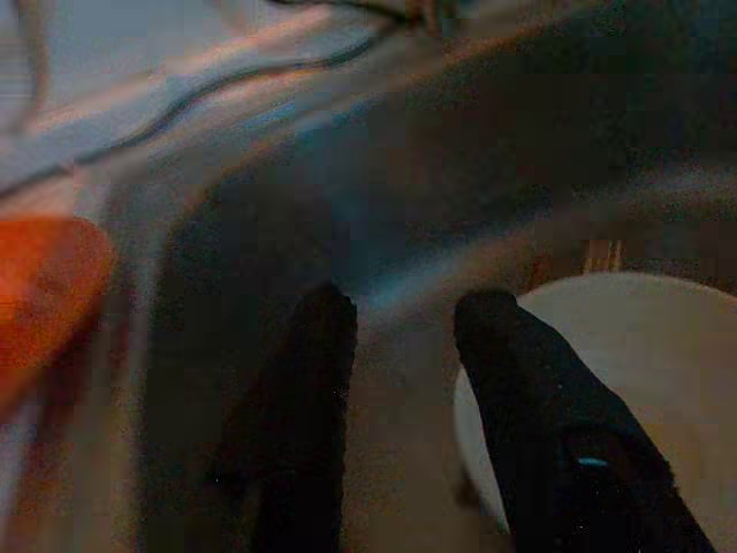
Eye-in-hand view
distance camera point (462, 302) 9.7 cm, roughly.
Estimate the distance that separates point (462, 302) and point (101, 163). Around 36.5 cm.
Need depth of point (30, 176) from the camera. 36.3 cm or so.
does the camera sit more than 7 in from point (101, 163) Yes.
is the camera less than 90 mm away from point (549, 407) Yes.
